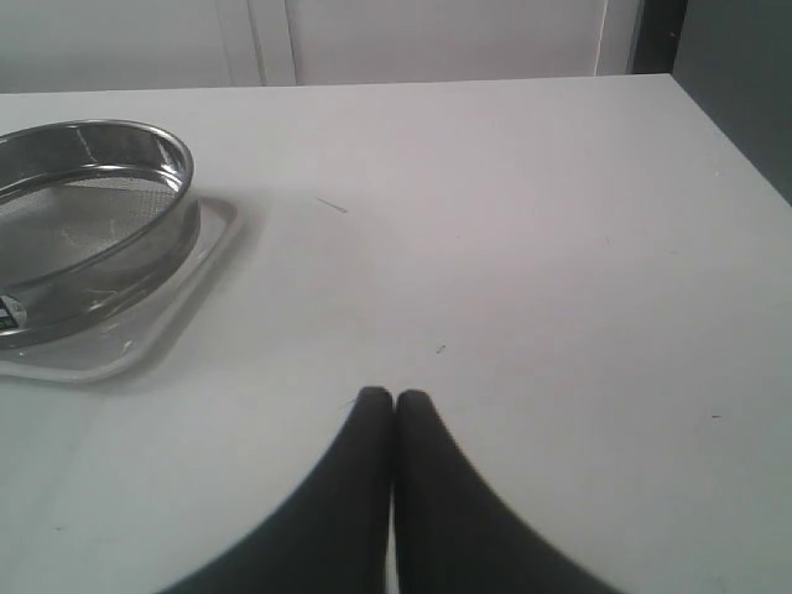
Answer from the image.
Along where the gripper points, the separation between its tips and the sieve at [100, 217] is 355 mm.
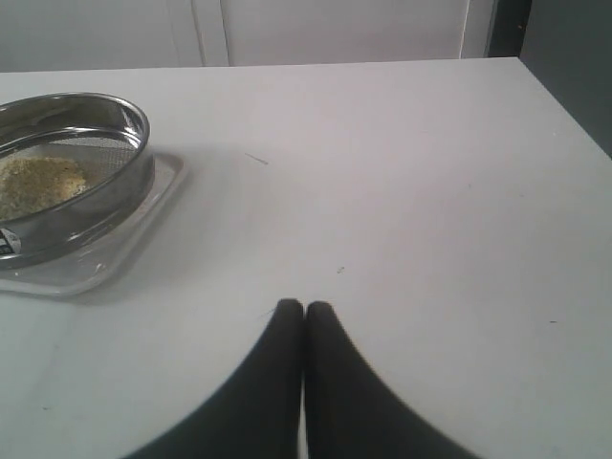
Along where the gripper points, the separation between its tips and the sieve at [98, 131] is 388 mm.
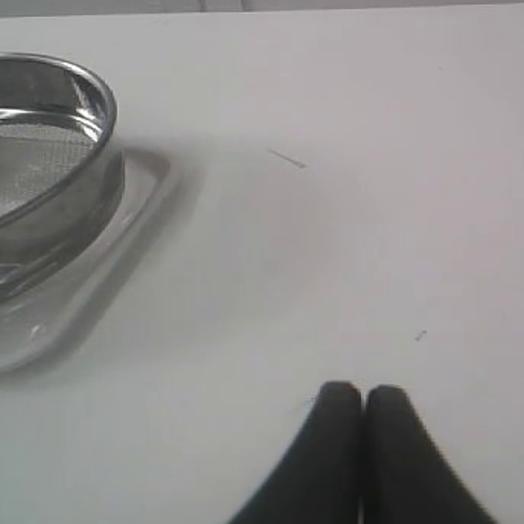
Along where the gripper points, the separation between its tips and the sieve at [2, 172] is 355 mm.
